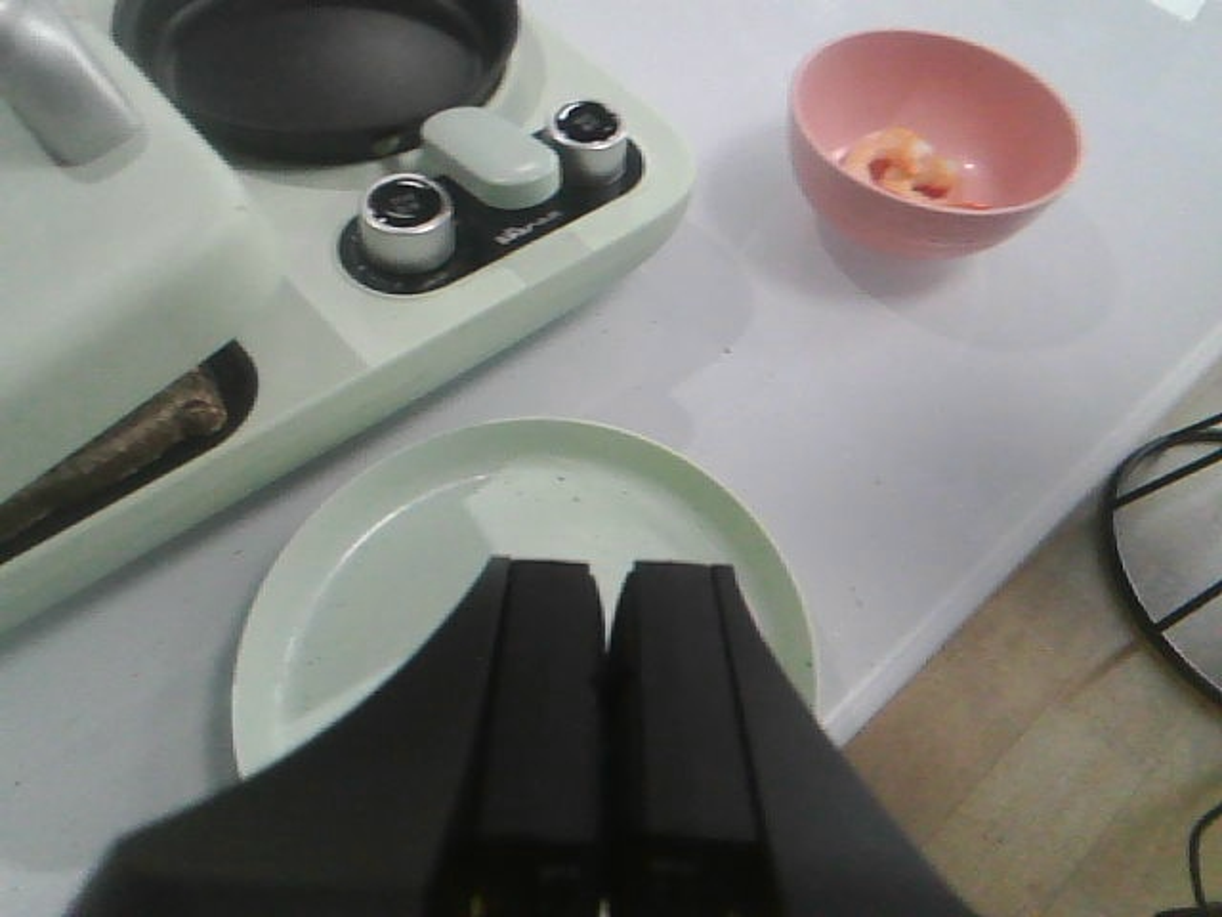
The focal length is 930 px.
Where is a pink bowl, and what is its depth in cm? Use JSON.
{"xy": [986, 113], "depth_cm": 47.4}
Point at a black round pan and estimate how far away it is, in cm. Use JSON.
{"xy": [291, 81], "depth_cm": 40.6}
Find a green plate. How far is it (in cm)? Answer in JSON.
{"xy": [388, 554], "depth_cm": 33.7}
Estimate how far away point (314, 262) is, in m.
0.342
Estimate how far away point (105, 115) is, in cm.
25.1
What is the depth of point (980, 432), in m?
0.403
